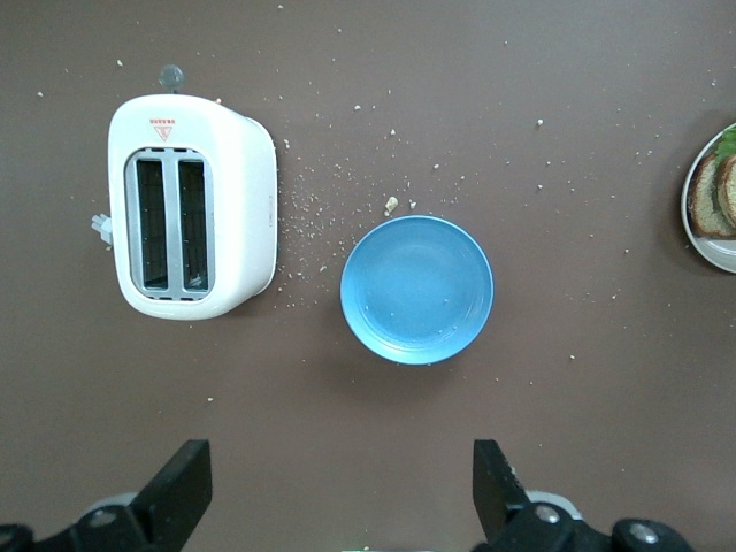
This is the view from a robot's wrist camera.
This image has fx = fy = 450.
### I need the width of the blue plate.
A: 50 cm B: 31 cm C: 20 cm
C

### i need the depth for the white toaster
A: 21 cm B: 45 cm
B

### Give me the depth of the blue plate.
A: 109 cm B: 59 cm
B

